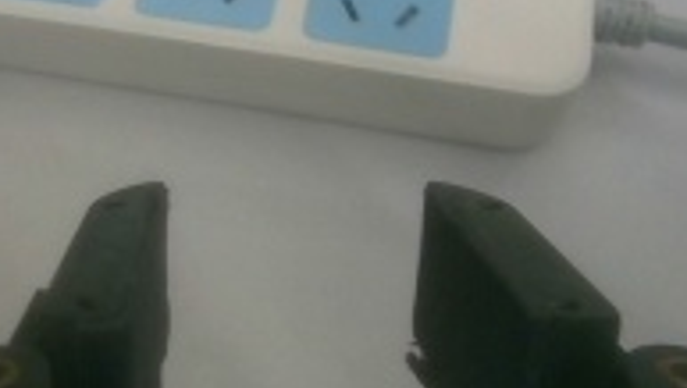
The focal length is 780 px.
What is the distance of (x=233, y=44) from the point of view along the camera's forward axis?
18.6 centimetres

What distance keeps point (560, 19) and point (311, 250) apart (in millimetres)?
83

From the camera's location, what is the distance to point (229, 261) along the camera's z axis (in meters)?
0.195

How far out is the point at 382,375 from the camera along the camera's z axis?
0.617 ft

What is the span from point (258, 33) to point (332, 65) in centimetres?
2.0

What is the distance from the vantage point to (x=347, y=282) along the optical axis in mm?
196

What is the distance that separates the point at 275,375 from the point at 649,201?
0.107m

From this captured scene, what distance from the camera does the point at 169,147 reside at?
0.677 ft

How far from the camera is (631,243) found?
0.208 meters

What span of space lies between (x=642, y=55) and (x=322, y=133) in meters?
0.093

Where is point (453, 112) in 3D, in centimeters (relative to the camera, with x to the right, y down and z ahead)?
(2.7, -2.0, 19.9)

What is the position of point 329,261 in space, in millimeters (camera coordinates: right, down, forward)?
(-4, 17, 198)

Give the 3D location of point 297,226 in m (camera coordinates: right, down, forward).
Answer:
(-0.013, 0.008, 0.201)

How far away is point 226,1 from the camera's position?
191 millimetres

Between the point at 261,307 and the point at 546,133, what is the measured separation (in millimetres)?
84

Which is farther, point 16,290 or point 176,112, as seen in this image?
point 176,112

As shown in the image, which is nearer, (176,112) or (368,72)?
(368,72)

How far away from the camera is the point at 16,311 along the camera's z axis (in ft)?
0.606

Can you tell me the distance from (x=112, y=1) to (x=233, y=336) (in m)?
0.089

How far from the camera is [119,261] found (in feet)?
0.267
